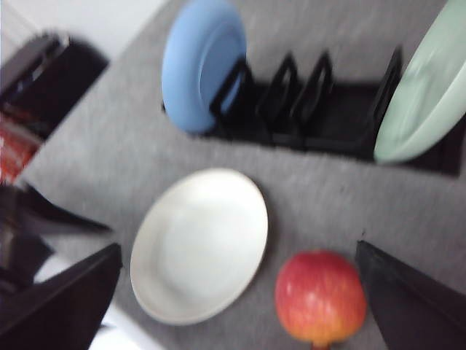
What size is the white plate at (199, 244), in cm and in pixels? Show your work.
Physical span ≈ 20.0 cm
Edge pixels: (162, 321), (236, 172)
Span in the image = √((236 - 162)² + (321 - 172)²) = 166 px
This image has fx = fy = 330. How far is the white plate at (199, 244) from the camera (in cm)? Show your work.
Depth = focal length × physical span / span in the image = 330 × 20.0 / 166 = 39.8 cm
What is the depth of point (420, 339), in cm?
7.8
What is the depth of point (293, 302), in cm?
27.1
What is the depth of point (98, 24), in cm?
144.4
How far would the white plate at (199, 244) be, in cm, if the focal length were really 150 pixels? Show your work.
Depth = focal length × physical span / span in the image = 150 × 20.0 / 166 = 18.1 cm
